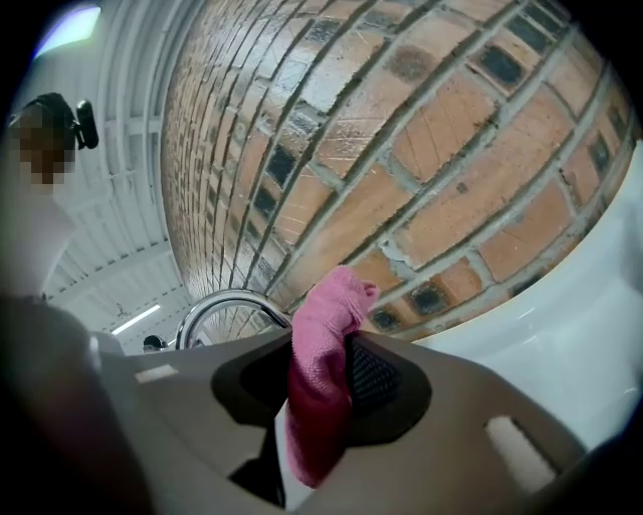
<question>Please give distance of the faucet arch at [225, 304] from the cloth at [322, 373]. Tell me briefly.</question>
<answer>Roughly 136mm.</answer>
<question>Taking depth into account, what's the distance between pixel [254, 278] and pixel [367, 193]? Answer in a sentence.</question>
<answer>It's about 298mm.</answer>
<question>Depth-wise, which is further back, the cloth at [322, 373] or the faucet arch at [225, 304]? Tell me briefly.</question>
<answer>the faucet arch</answer>
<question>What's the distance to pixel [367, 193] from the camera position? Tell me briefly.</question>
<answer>About 140mm.</answer>
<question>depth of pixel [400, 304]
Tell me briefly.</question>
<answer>Approximately 164mm.</answer>
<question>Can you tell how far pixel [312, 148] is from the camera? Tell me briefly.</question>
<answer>149mm, roughly.</answer>
